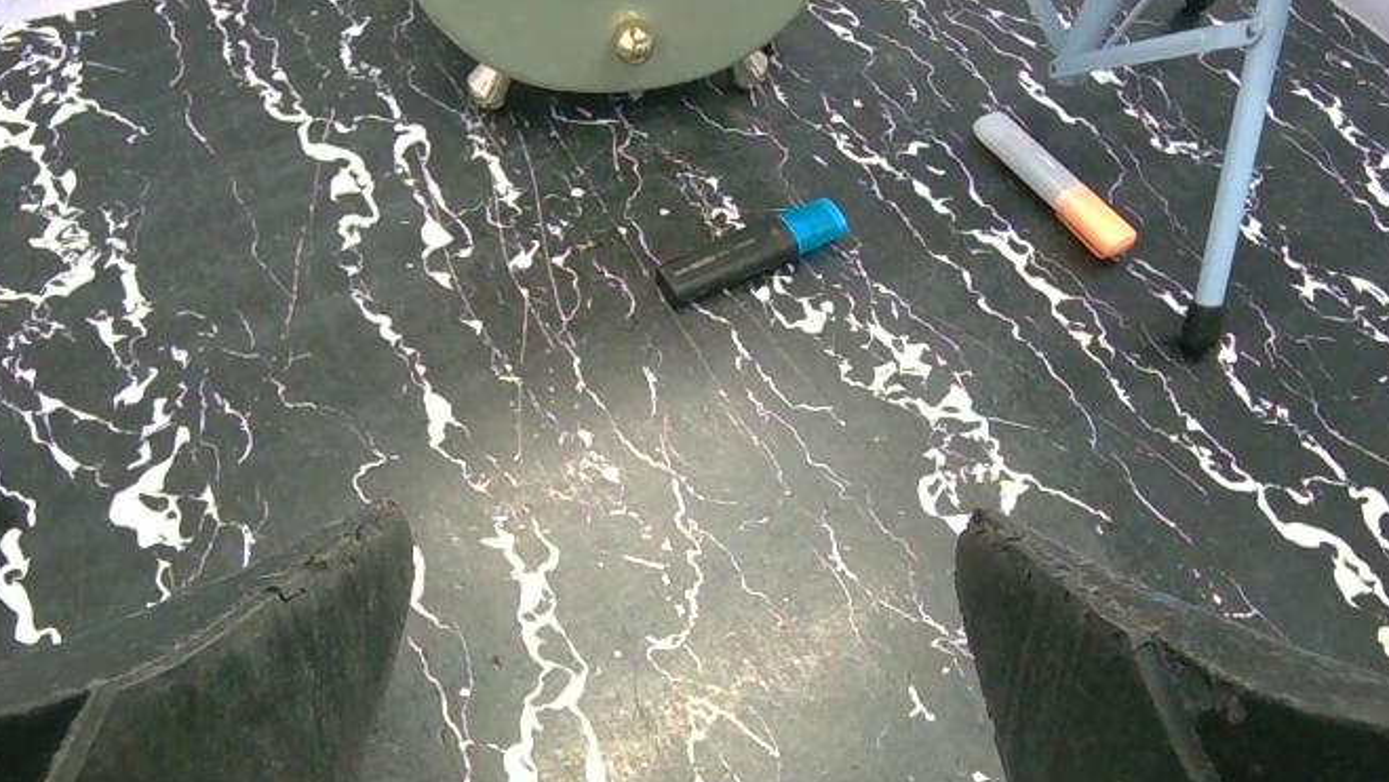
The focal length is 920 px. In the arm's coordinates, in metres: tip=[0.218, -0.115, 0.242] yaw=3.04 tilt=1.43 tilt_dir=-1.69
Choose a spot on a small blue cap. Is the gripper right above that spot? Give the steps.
Small blue cap: at (814, 220)
Spot straight below the gripper: (617, 775)
Error right in the picture ≈ 0.091 m
Error up in the picture ≈ 0.274 m
Picture right, in the arm's axes = (cos(yaw), sin(yaw)) = (cos(3.04), sin(3.04)) = (-0.995, 0.101)
Picture up, in the arm's axes = (-sin(yaw), cos(yaw)) = (-0.101, -0.995)
Move = error right · picture right + error up · picture up = 0.091 · (-0.995, 0.101) + 0.274 · (-0.101, -0.995) = (-0.118, -0.263) m
Goal = tip + move = (0.218, -0.115) + (-0.118, -0.263) = (0.100, -0.378) m
Distance to move = √((-0.118)² + (-0.263)²) = 0.288 m
Lined up (within 0.02 m)? 0.288 ≥ 0.02, so no
